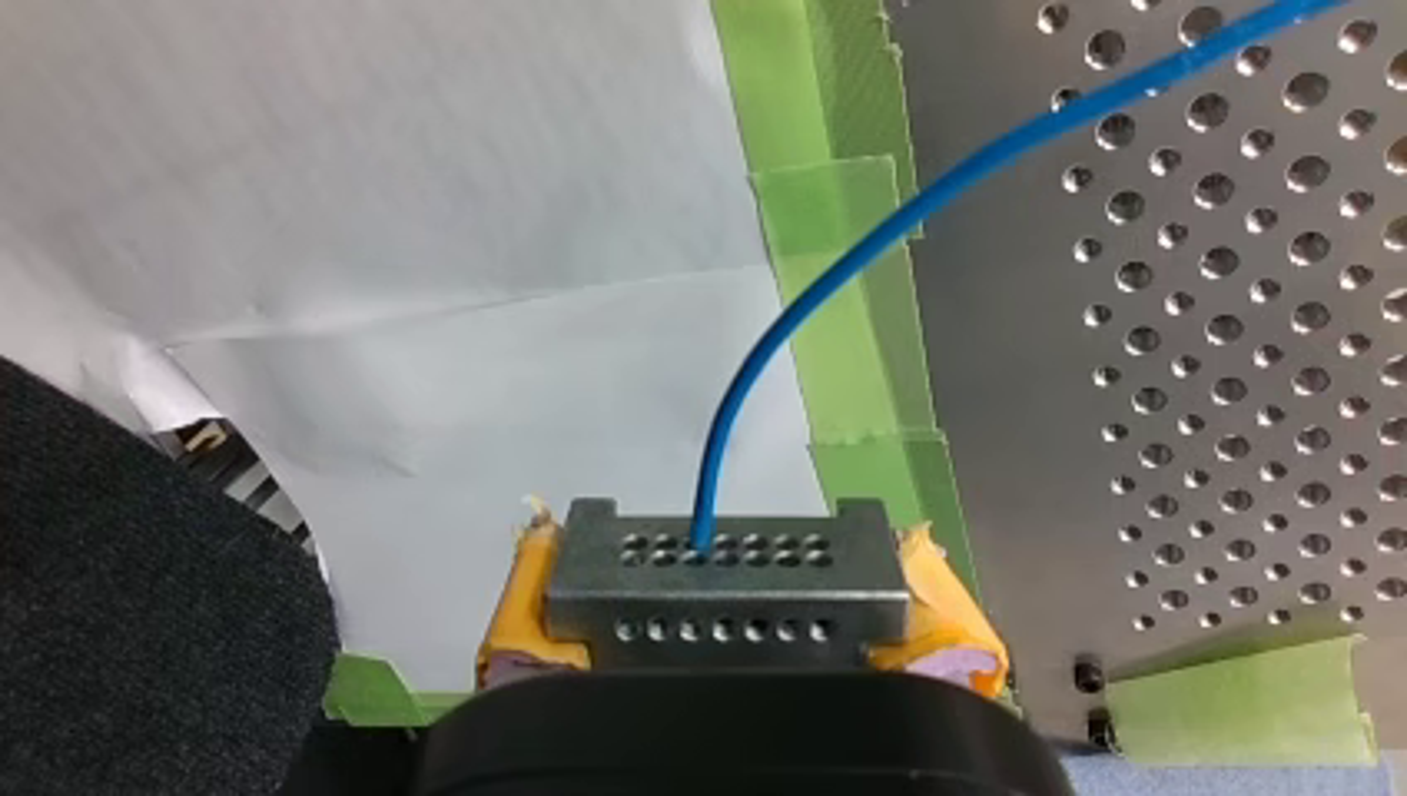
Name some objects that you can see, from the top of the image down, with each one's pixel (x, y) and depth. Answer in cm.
- green tape: [814, 81], 25.2 cm
- white paper sheet: [443, 263], 33.3 cm
- perforated metal plate: [1169, 339], 27.0 cm
- green tape: [861, 359], 29.9 cm
- green tape: [910, 475], 32.1 cm
- black fabric: [160, 635], 41.1 cm
- green tape: [363, 691], 50.4 cm
- green tape: [1295, 704], 32.4 cm
- green tape: [433, 708], 49.6 cm

